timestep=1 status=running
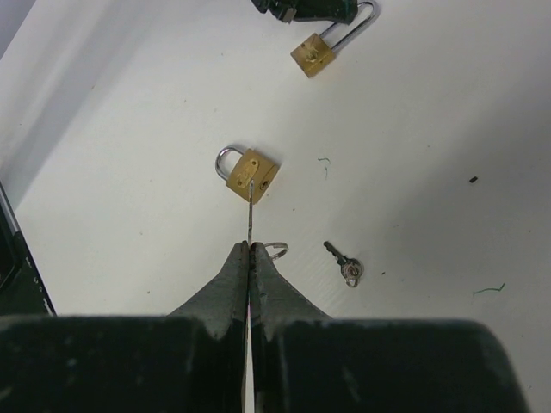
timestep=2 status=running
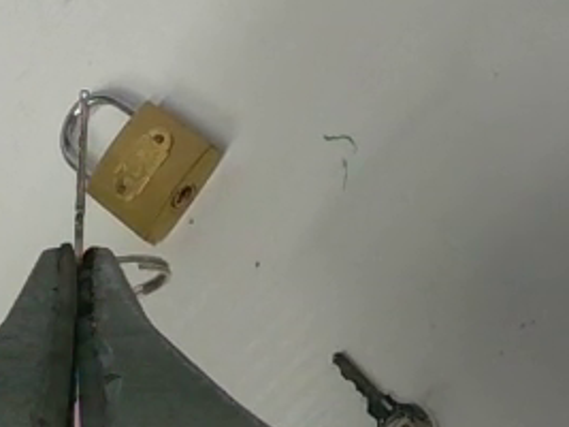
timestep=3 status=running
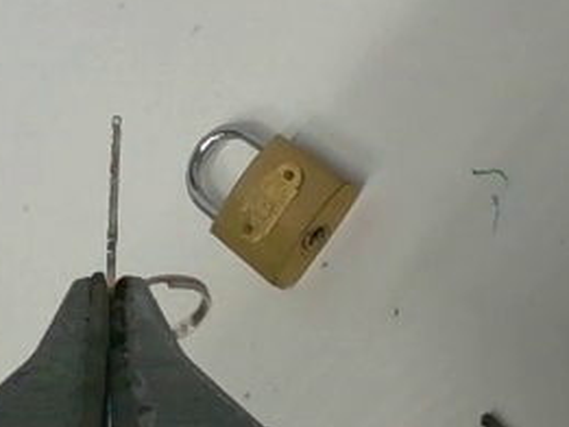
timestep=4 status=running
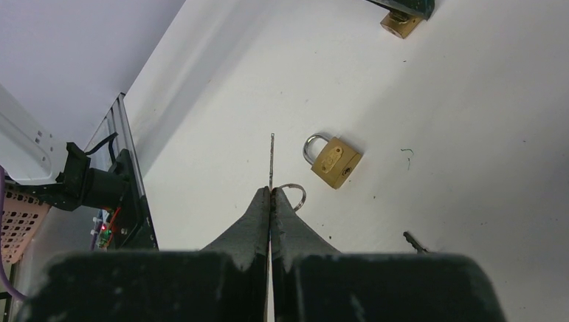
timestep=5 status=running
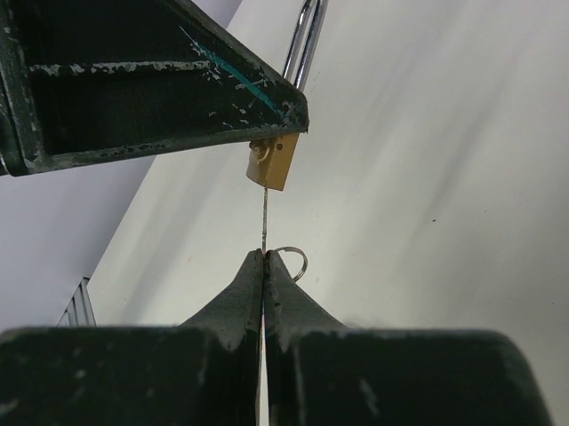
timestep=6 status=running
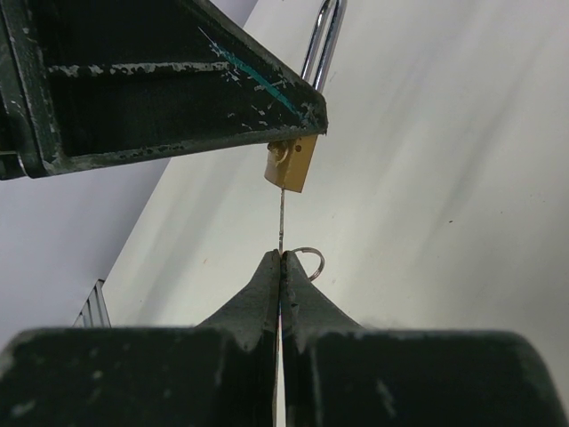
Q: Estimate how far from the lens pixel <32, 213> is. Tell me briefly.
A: Somewhere near 25.2in.
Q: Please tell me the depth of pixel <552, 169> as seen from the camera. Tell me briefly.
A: Around 8.7in.
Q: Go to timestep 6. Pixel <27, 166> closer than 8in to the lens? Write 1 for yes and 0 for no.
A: 1
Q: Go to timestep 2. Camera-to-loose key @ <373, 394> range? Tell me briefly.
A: Around 10.1in.
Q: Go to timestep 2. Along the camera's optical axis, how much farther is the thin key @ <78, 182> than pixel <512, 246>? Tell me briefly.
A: About 2.1in further away.
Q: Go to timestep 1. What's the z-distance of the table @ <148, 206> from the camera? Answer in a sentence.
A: That's 14.2in.
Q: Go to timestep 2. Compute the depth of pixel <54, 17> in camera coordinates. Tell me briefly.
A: Estimated at 13.2in.
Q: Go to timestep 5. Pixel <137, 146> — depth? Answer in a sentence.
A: Its depth is about 4.5in.
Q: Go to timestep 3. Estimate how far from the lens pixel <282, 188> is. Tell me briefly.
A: 11.0in, roughly.
